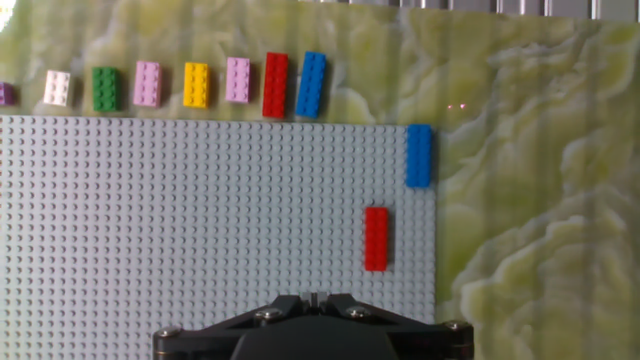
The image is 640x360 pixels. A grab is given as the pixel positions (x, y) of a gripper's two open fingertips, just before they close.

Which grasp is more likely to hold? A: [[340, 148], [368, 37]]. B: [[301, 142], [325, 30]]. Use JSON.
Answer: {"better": "B", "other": "misses"}

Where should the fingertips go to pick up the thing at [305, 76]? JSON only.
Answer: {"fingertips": [[298, 142], [322, 29]]}

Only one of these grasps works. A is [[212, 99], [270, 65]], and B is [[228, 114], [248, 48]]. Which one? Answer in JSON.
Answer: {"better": "B", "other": "blocked"}

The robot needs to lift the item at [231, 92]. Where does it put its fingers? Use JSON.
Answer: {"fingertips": [[228, 131], [250, 32]]}

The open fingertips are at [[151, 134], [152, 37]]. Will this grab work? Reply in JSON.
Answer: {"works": true}

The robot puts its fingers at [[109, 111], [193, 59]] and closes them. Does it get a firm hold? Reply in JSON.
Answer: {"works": false, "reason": "blocked"}

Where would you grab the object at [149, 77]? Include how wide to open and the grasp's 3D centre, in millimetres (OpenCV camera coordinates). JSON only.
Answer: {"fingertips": [[143, 124], [156, 46]], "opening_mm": 58, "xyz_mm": [-129, -68, 338]}

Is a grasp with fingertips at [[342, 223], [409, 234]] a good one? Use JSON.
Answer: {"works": true}

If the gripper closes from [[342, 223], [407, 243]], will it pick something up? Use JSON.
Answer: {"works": true}

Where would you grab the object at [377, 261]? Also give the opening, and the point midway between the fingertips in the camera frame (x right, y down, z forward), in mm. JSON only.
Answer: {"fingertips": [[344, 230], [406, 249]], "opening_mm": 50, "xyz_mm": [40, 48, 345]}

